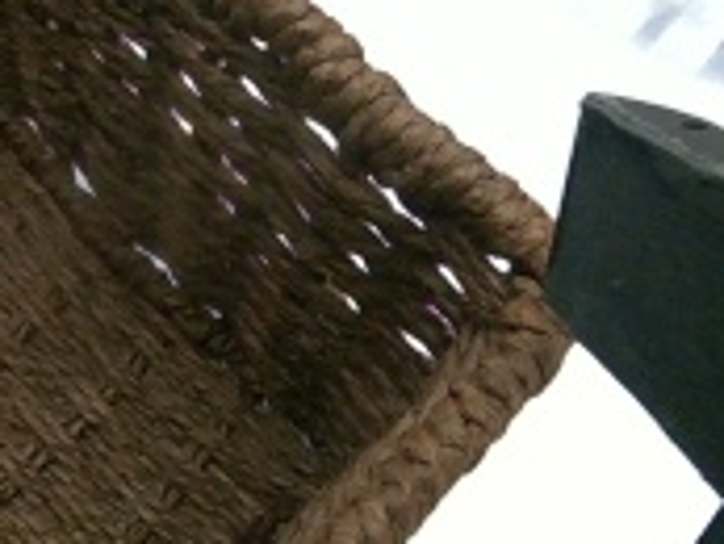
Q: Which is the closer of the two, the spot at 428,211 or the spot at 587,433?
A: The spot at 428,211.
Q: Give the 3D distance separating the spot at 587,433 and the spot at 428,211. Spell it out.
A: Five inches.
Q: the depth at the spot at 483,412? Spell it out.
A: Four inches.
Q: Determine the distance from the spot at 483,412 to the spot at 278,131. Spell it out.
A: Two inches.
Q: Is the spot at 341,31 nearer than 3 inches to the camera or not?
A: No.
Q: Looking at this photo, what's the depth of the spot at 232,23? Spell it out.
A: Five inches.
